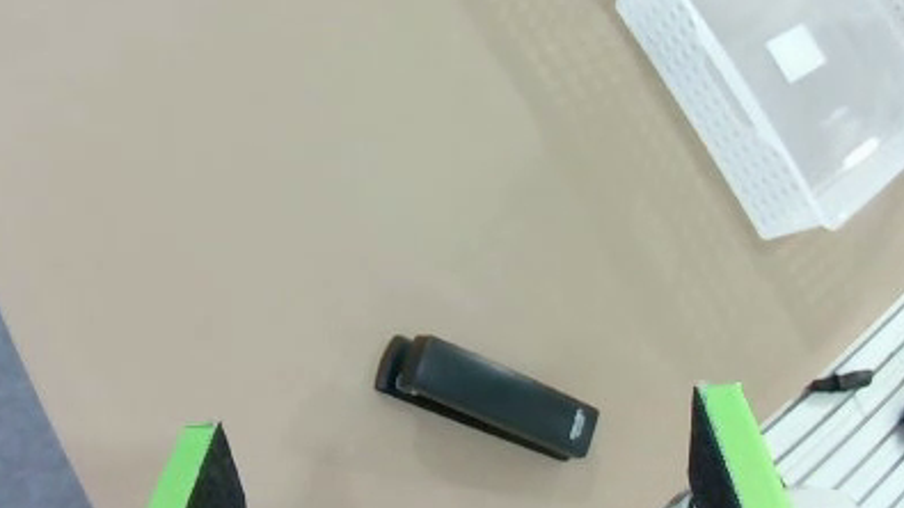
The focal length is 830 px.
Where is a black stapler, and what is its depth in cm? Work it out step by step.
Pixel: (486, 401)
Endpoints: (382, 354), (591, 436)
Size in the image = sqrt((591 - 382)**2 + (436 - 354)**2) = 225 px
Physical size ~ 12.2 cm
Depth = focal length * physical size / size in the image = 830 * 12.2 / 225 = 45.0 cm
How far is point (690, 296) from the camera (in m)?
0.501
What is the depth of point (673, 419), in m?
0.474
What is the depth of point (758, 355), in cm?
49.8
